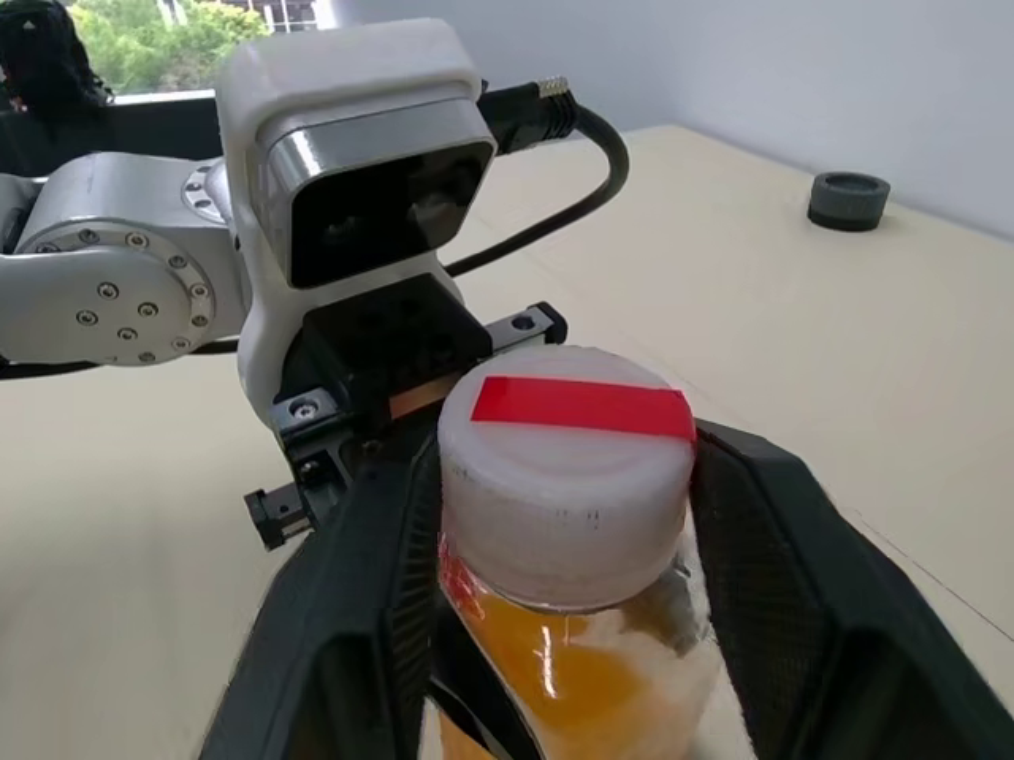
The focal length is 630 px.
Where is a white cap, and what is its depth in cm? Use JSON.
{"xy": [564, 515], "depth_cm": 8.3}
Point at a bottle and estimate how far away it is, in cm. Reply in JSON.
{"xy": [572, 578], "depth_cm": 8.9}
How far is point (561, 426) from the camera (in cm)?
9.2
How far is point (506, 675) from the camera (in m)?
0.11
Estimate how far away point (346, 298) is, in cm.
15.0
